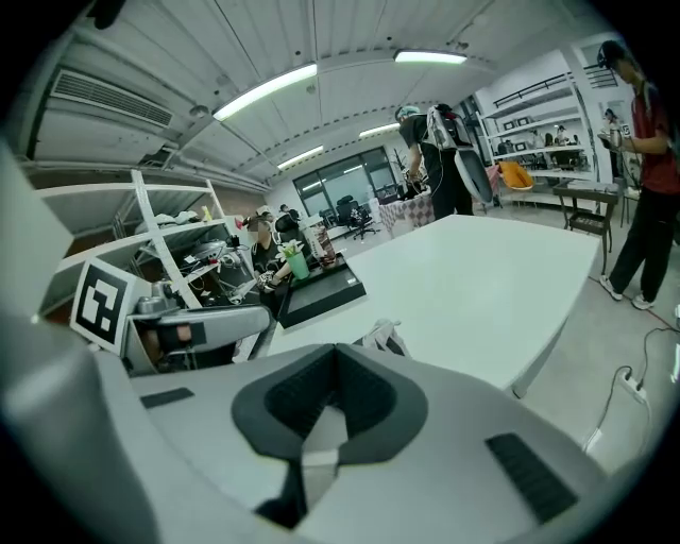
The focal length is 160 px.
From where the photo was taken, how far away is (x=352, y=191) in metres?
4.609

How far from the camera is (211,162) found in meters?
2.279

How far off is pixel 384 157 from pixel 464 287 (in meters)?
5.437

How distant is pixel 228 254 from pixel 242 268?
1.187ft

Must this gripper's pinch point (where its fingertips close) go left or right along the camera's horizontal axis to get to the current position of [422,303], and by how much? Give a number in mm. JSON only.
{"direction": "right", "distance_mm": 164}

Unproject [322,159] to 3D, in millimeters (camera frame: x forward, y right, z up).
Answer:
(4295, -490, 3247)

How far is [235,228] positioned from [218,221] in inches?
13.90

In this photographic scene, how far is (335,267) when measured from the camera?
558 millimetres

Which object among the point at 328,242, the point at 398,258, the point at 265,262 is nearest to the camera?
the point at 398,258

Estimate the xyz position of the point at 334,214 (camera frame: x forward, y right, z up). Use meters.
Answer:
(4.785, -0.141, 1.646)

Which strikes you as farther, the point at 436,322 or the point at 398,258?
the point at 398,258

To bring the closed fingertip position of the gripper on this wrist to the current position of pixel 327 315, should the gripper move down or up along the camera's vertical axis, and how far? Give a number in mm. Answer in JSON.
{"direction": "down", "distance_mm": 57}

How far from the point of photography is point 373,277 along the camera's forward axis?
439 millimetres

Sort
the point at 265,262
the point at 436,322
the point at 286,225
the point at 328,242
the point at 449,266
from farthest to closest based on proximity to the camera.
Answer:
the point at 286,225, the point at 265,262, the point at 328,242, the point at 449,266, the point at 436,322

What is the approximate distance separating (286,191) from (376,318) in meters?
5.180

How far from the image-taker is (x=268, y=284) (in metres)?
1.405

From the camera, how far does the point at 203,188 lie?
4.595ft

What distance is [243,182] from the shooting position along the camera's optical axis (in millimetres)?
3162

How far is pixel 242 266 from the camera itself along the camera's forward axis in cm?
184.8

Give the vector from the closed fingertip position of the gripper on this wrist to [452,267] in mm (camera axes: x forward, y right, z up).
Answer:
(223, 272, 54)

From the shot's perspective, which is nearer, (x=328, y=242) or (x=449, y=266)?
(x=449, y=266)

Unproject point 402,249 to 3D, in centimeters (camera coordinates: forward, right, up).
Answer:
(54.3, 22.4, 6.5)

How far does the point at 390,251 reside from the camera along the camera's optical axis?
0.563 metres

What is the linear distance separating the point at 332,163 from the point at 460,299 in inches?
205.80

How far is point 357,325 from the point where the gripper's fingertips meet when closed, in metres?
0.201

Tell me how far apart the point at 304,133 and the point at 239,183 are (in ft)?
6.073

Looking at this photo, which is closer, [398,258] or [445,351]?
[445,351]
